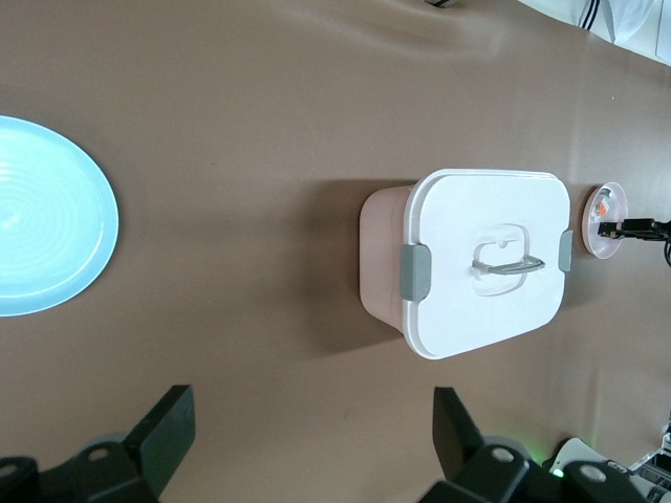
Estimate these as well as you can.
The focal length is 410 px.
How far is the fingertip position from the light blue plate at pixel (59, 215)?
37.4 centimeters

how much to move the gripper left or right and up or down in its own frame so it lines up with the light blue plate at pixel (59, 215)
left by 27.0 centimeters and up by 8.2 centimeters

